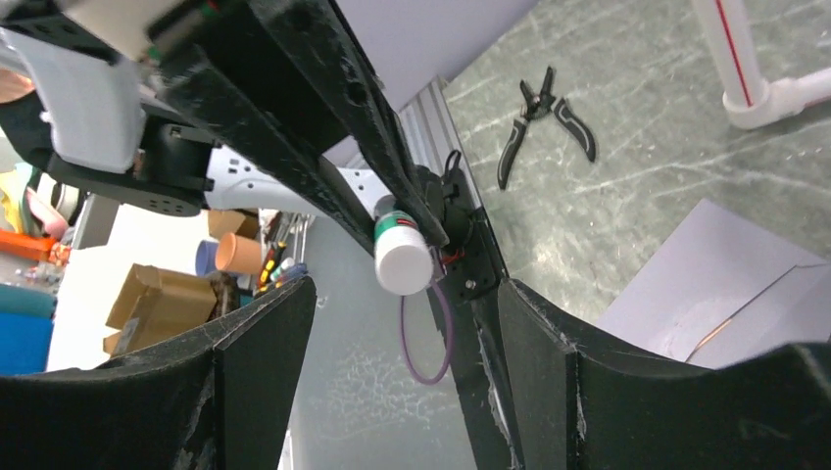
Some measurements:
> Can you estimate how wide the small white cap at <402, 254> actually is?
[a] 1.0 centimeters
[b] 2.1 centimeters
[b] 2.1 centimeters
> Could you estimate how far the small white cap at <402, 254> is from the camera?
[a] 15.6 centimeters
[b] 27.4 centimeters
[a] 15.6 centimeters
